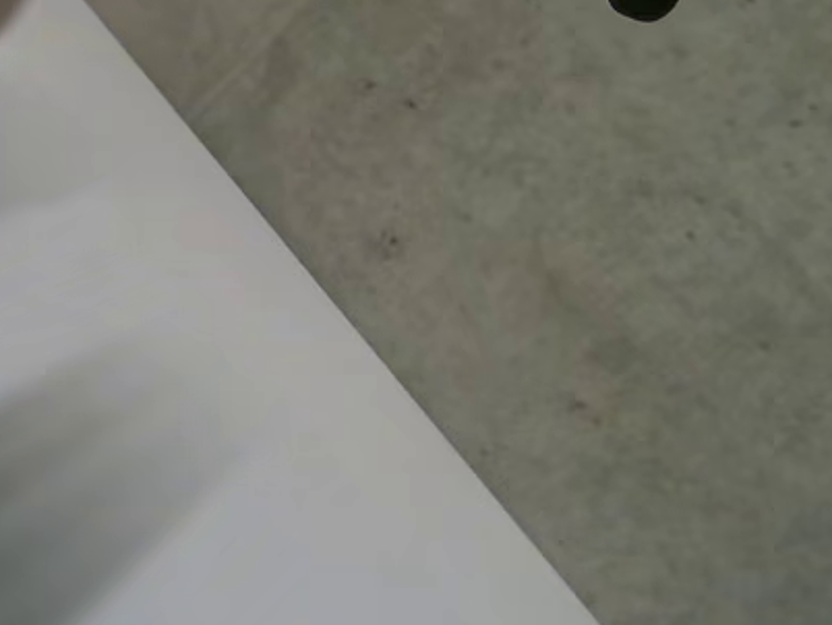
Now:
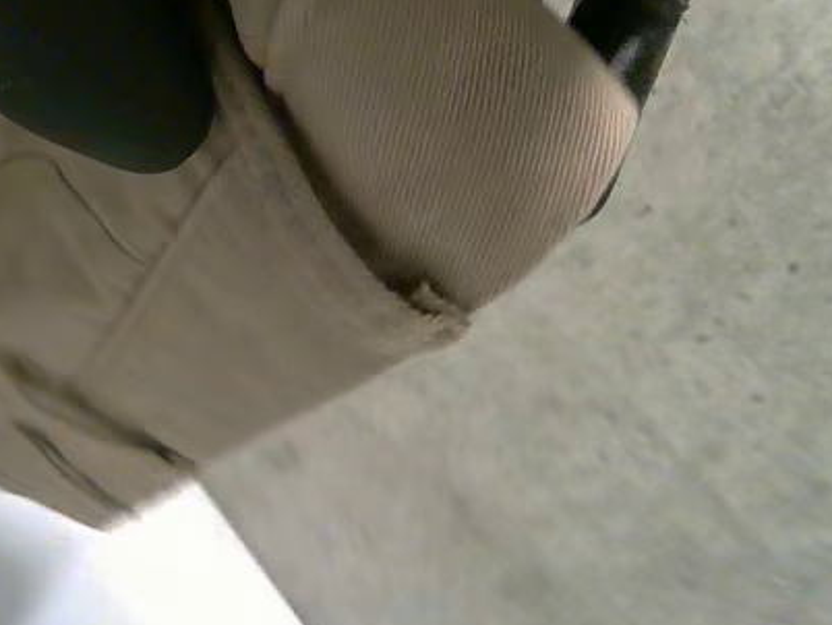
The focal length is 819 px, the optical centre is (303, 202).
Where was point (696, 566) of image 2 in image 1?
[774, 331]
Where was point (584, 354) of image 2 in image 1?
[678, 142]
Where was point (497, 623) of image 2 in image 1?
[585, 385]
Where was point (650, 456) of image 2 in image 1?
[737, 234]
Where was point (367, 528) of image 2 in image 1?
[465, 307]
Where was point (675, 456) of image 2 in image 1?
[761, 233]
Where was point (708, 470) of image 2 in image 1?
[792, 246]
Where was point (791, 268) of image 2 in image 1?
out of view
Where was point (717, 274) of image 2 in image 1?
[815, 60]
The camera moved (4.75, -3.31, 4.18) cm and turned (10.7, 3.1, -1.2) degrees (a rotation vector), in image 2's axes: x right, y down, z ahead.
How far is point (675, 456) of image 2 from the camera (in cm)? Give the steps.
Same point in image 1: (761, 233)
Lens distortion: small
Without the rotation = (761, 233) rotated by (-10.7, -3.1, 1.2) degrees = (713, 395)
Parallax in y = 395 - 456 = -61 px
Pixels from centre = 395 - 202 = 193 px
Depth = (focal length × move down - pixels from centre × move ahead) / parallax = (819 × (-3.31) - 193 × 4.18) / (-61) = (-2710.89 - 806.74) / (-61) = -3517.63 / (-61) = 57.7 cm
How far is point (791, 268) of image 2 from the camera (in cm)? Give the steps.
Same point in image 1: out of view, so can't triangulate
Estimated depth ≈ 55.3 cm
